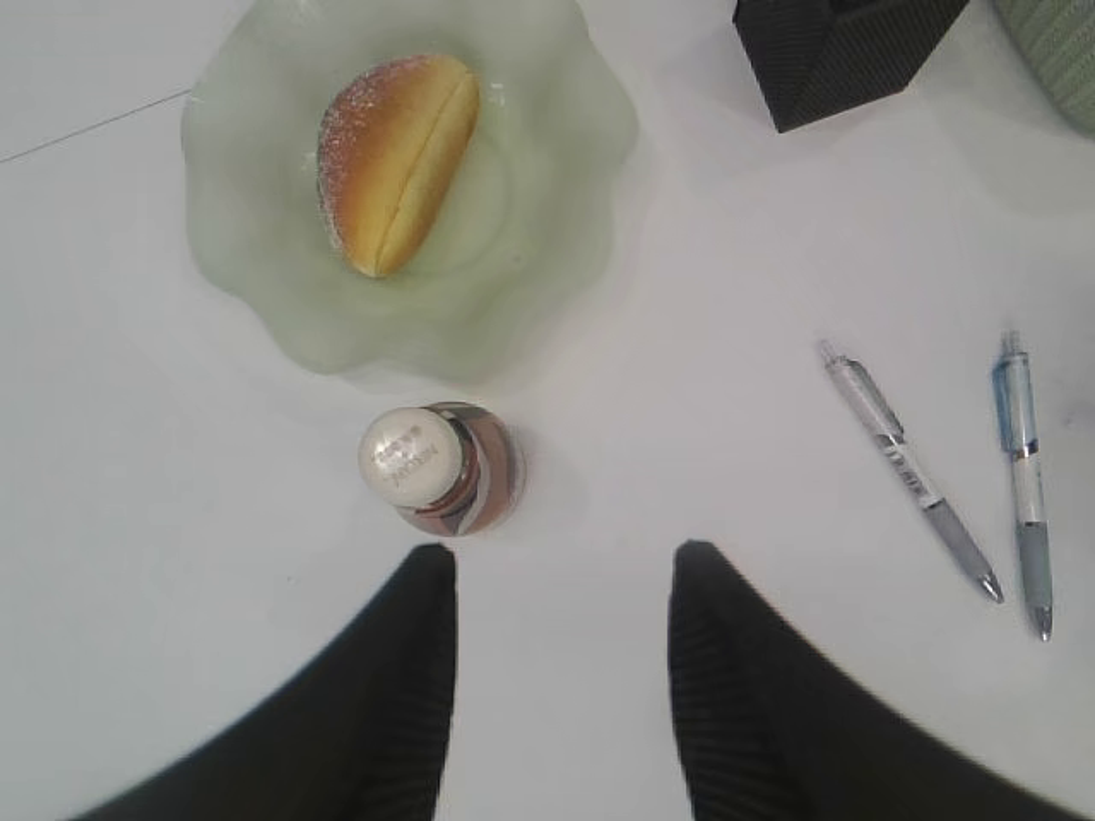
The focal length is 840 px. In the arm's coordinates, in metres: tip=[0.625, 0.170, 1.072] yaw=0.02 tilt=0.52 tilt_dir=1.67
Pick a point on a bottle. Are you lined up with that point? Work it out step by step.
Bottle: pixel (430, 466)
Spot straight below the gripper: (584, 540)
Gap right in the image ≈ -0.047 m
Gap up in the image ≈ 0.028 m
Image right, in the arm's axes = (cos(yaw), sin(yaw)) = (cos(0.02), sin(0.02)) = (1.000, 0.020)
Image up, in the arm's axes = (-sin(yaw), cos(yaw)) = (-0.020, 1.000)
Move = gap right · image right + gap up · image up = -0.047 · (1.000, 0.020) + 0.028 · (-0.020, 1.000) = (-0.048, 0.027) m
Target = tip + move = (0.625, 0.170) + (-0.048, 0.027) = (0.577, 0.197) m
Distance to move = √((-0.048)² + 0.027²) = 0.055 m
Lined up (within 0.02 m)? 0.055 ≥ 0.02, so no
